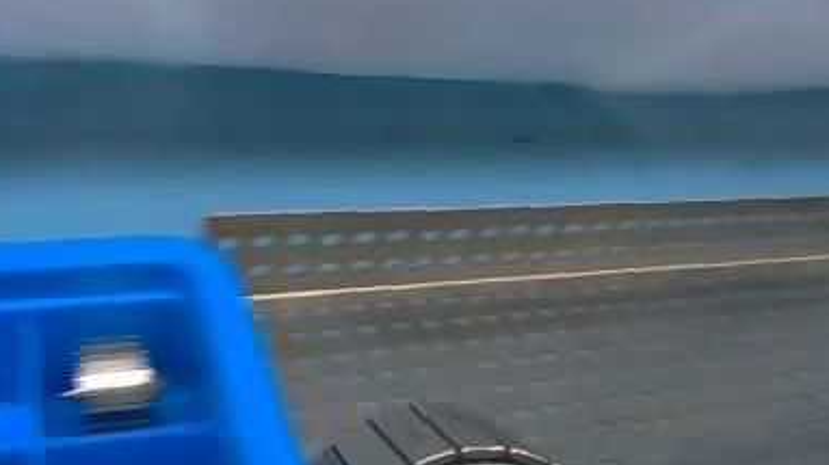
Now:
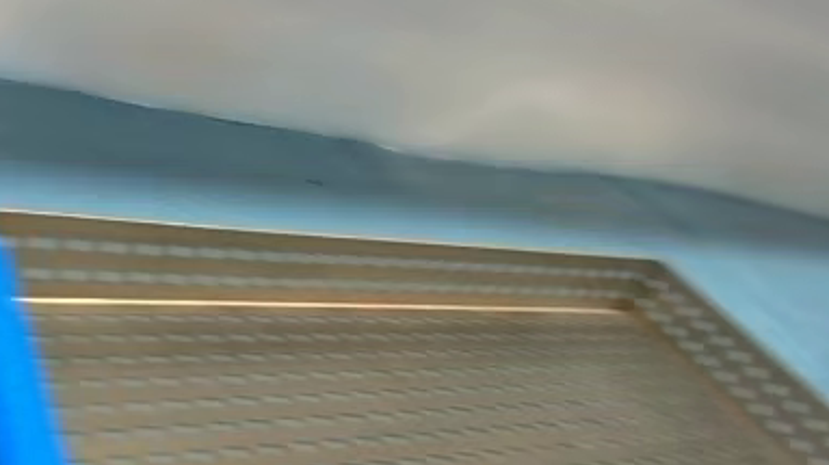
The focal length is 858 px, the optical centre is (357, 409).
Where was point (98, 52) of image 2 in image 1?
[297, 28]
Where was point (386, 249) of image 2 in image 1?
[610, 212]
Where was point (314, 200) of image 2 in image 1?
[525, 157]
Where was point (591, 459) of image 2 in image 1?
out of view
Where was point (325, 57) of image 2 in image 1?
out of view
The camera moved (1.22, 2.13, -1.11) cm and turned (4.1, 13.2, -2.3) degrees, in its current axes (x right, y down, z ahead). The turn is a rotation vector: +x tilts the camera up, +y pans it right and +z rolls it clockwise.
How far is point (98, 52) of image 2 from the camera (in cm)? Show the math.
Match in image 1: (297, 28)
Lens distortion: small
With the camera's turn undone = (297, 28) rotated by (-4.1, -13.2, 2.3) degrees = (111, 80)
Shift in y = 80 - 52 = 28 px
Pixels from centre = 80 - 409 = -329 px
Depth = (focal length × move down - pixels from centre × move ahead) / shift = (858 × 2.13 - (-329) × (-1.11)) / 28 = (1827.54 - 365.19) / 28 = 1462.35 / 28 = 52.2 cm
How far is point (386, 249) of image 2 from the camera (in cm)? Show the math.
Match in image 1: (610, 212)
Lens distortion: small
With the camera's turn undone = (610, 212) rotated by (-4.1, -13.2, 2.3) degrees = (410, 288)
Shift in y = 288 - 249 = 39 px
Pixels from centre = 288 - 409 = -121 px
Depth = (focal length × move down - pixels from centre × move ahead) / shift = (858 × 2.13 - (-121) × (-1.11)) / 39 = (1827.54 - 134.31) / 39 = 1693.23 / 39 = 43.4 cm
